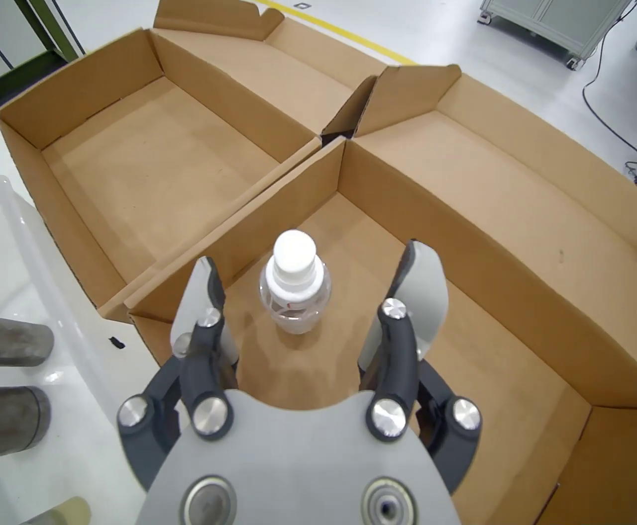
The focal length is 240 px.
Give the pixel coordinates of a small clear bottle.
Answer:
(295, 293)

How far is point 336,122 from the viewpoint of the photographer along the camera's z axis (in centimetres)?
20.2

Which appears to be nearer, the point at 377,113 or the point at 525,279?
the point at 525,279

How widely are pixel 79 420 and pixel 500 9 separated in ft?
9.005

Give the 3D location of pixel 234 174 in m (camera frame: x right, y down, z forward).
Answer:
(-0.085, -0.086, 0.266)

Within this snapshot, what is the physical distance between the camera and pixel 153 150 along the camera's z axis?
0.924ft

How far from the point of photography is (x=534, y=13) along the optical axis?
4.425 feet

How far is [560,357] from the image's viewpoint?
0.577 ft

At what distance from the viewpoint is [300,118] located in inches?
8.34

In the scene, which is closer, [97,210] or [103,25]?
[97,210]

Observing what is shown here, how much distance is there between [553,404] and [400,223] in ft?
0.660

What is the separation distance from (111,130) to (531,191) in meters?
0.504

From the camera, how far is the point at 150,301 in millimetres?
155

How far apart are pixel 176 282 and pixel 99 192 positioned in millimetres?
193

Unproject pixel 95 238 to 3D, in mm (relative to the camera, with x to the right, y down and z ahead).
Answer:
(-218, -12, 235)

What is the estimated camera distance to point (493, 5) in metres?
1.478

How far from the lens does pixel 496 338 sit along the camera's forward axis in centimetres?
19.8

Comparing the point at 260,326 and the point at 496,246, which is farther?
the point at 260,326
